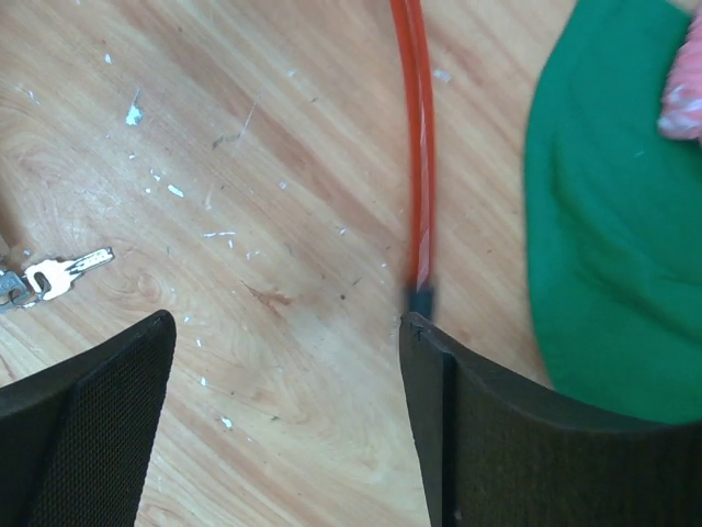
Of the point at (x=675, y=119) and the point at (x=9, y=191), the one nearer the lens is the point at (x=9, y=191).
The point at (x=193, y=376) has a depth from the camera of 0.24 m.
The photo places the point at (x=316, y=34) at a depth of 0.24 m.
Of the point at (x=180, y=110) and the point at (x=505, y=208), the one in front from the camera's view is the point at (x=180, y=110).
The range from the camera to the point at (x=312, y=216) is 0.25 m.
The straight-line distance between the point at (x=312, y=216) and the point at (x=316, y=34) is 0.09 m.
